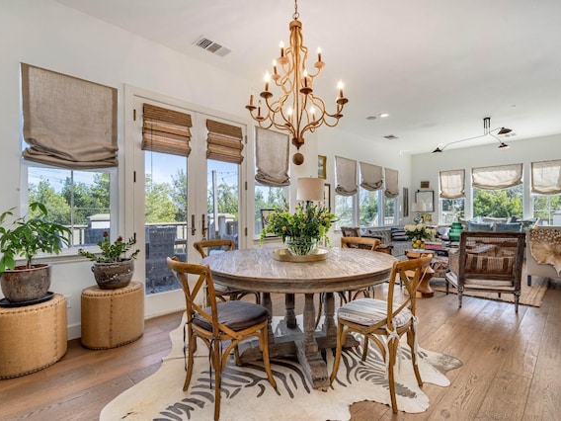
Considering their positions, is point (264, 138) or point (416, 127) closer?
point (264, 138)

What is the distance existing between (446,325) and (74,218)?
3679mm

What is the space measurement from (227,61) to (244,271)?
2.78 m

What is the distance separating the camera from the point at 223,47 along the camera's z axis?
128 inches

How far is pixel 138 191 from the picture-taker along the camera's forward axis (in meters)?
3.12

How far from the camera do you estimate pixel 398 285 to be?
14.4ft

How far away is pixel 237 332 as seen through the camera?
1.74 meters

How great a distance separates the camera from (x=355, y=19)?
2.69m

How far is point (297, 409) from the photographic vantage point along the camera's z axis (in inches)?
66.4

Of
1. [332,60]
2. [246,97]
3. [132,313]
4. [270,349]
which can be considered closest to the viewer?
[270,349]

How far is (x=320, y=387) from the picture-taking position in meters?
1.87

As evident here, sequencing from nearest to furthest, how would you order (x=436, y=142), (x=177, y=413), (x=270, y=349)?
1. (x=177, y=413)
2. (x=270, y=349)
3. (x=436, y=142)

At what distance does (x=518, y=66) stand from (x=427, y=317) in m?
3.17

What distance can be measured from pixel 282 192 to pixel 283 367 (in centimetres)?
292

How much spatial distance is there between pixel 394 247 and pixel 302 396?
473cm

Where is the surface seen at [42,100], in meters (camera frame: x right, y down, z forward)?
(-1.97, -0.92, 2.59)

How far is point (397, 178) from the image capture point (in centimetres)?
800

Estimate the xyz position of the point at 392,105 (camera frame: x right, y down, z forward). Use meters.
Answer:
(1.86, -1.74, 4.87)

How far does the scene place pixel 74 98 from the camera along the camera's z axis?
274 cm

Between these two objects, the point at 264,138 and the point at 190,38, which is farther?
the point at 264,138

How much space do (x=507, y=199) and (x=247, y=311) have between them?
7823 millimetres

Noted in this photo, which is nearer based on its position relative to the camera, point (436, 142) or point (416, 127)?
point (416, 127)

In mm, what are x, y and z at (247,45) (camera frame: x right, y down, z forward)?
(-344, -1743, 3196)
